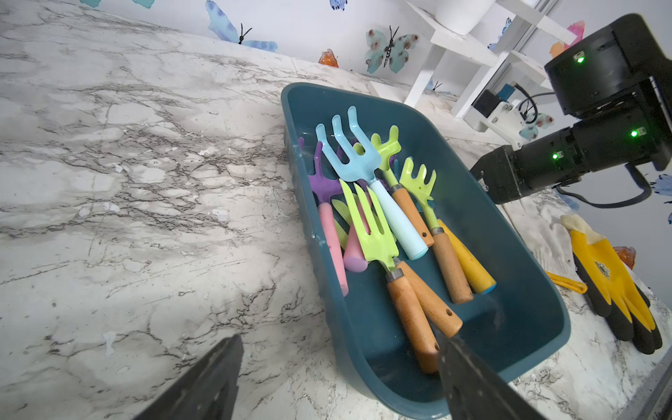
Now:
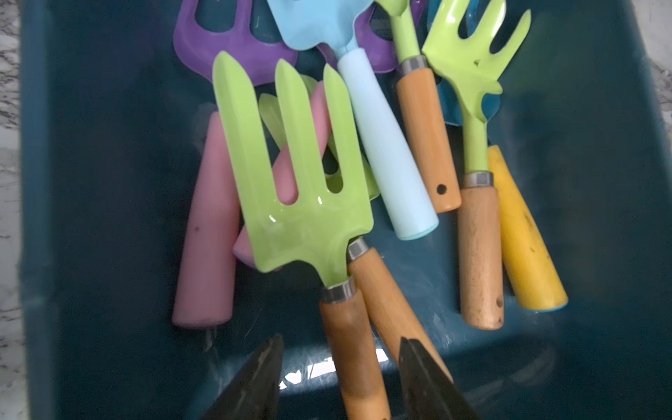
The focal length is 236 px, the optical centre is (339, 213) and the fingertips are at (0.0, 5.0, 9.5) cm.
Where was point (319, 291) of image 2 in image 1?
[385, 278]
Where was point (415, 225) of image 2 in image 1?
[417, 250]
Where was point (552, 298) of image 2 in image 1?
[489, 281]
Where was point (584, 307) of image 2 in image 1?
[504, 285]
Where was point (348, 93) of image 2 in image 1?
[379, 197]
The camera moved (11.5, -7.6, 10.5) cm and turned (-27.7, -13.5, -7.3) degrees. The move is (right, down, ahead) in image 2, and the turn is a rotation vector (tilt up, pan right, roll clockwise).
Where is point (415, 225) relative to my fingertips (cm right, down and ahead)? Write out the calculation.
Same point in image 1: (417, 250)
Lens distortion: small
Without the rotation = (417, 250) rotated by (27.7, 13.5, 7.3) degrees = (492, 146)
Shift in y = 146 − 225 = -79 px
Pixels from centre = 146 − 213 = -67 px
Depth = (focal length × move down − pixels from centre × move ahead) / shift = (236 × (-7.6) − (-67) × 10.5) / (-79) = (-1793.6 − (-703.5)) / (-79) = -1090.1 / (-79) = 13.8 cm
Right of the camera = (x − centre x) × depth / focal length = (415 − 339) × 13.8 / 236 = 4.4 cm
Down from the camera = (y − centre y) × depth / focal length = (225 − 213) × 13.8 / 236 = 0.7 cm
Offset = (right, down, depth) − fingertips = (4.4, 0.7, 13.8) − (0.0, 5.0, 9.5) = (4.4, -4.3, 4.3) cm
If I closed now, would that point be between the fingertips? no
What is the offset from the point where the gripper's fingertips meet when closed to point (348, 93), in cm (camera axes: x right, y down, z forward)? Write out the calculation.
Same point in image 1: (379, 197)
Lens distortion: small
Without the rotation = (379, 197) rotated by (27.7, 13.5, 7.3) degrees = (464, 72)
Shift in x = 464 − 348 = 116 px
Pixels from centre = 464 − 339 = 125 px
Depth = (focal length × move right − pixels from centre × move ahead) / shift = (236 × 11.5 − 125 × 10.5) / 116 = (2714 − 1312.5) / 116 = 1401.5 / 116 = 12.1 cm
Right of the camera ≈ 0.5 cm
Down from the camera ≈ -5.8 cm
Offset = (right, down, depth) − fingertips = (0.5, -5.8, 12.1) − (0.0, 5.0, 9.5) = (0.5, -10.8, 2.6) cm
If I closed now, would that point be between the fingertips? no
